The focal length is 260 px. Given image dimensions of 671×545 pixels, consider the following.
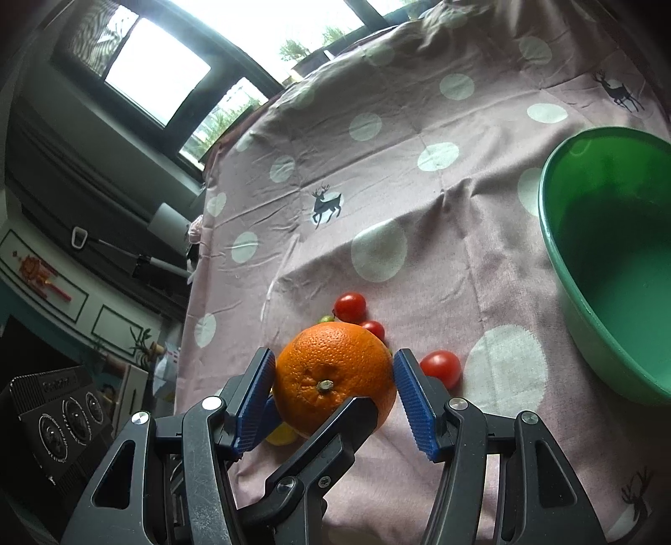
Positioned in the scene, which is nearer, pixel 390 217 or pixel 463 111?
pixel 390 217

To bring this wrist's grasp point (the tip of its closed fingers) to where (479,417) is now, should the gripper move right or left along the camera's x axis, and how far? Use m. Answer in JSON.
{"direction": "right", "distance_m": 0.045}

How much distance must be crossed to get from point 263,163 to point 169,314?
1.802 m

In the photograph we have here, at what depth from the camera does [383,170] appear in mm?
376

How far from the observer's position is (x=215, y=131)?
109.8 cm

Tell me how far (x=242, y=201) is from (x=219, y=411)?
55.4cm

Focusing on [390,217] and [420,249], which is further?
[390,217]

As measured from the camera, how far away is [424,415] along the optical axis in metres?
0.073

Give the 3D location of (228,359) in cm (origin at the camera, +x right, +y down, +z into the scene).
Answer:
(-17.2, 11.9, 38.7)

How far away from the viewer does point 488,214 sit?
0.607 feet

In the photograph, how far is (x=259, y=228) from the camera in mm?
502

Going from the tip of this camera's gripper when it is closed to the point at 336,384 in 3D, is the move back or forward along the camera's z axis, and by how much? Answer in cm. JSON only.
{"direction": "back", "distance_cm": 3.1}

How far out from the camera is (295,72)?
92.8 centimetres

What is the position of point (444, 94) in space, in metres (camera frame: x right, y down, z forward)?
(0.198, -0.343, 0.337)

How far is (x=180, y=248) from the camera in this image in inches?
43.21

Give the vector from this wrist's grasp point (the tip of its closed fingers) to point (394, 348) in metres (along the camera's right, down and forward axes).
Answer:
(0.053, 0.018, 0.090)

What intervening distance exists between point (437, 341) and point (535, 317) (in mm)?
85

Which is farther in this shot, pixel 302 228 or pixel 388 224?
pixel 302 228

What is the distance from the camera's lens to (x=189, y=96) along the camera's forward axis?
2.806 feet

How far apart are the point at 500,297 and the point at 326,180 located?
0.384 m

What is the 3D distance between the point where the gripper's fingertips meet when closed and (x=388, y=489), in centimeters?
11.9

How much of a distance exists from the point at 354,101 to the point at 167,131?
115.8 cm

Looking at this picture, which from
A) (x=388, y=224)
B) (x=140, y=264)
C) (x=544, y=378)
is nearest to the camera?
(x=544, y=378)

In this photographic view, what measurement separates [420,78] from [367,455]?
57.8cm

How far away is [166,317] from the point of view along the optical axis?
6.630ft

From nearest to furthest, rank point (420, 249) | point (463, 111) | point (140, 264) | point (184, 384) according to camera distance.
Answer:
point (420, 249) < point (463, 111) < point (184, 384) < point (140, 264)

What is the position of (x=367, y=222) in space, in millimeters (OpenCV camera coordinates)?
(42, -80, 314)
